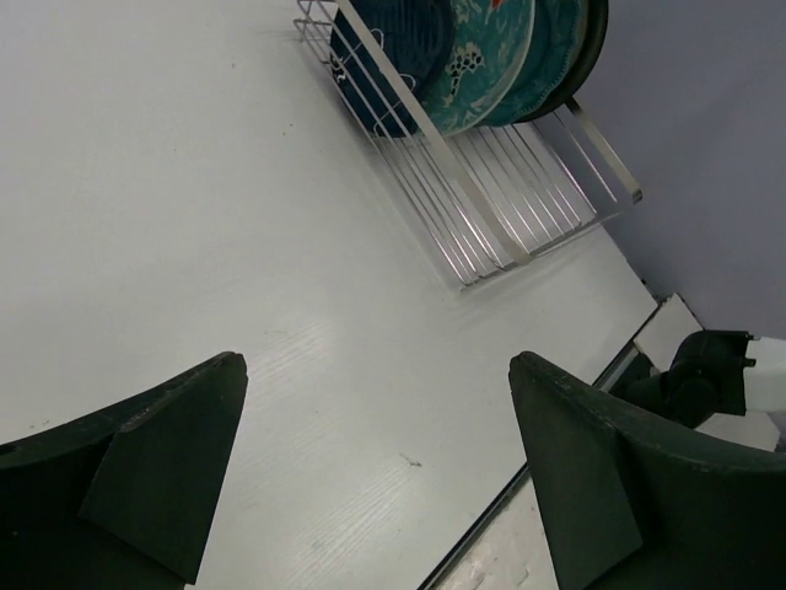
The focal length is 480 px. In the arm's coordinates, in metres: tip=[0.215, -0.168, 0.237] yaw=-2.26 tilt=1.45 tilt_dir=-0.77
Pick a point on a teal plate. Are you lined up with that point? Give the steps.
Teal plate: at (482, 70)
Going straight down, the gripper lands at: (219, 479)
Error right in the image ≈ 0.163 m
Error up in the image ≈ 0.388 m
Image right, in the arm's axes = (cos(yaw), sin(yaw)) = (cos(-2.26), sin(-2.26)) = (-0.636, -0.772)
Image up, in the arm's axes = (-sin(yaw), cos(yaw)) = (0.772, -0.636)
Move = error right × image right + error up × image up = 0.163 × (-0.636, -0.772) + 0.388 × (0.772, -0.636) = (0.196, -0.373) m
Goal = tip + move = (0.215, -0.168) + (0.196, -0.373) = (0.411, -0.541) m
Length of the move = √(0.196² + (-0.373)²) = 0.421 m
Lined up (within 0.02 m)? 0.421 ≥ 0.02, so no
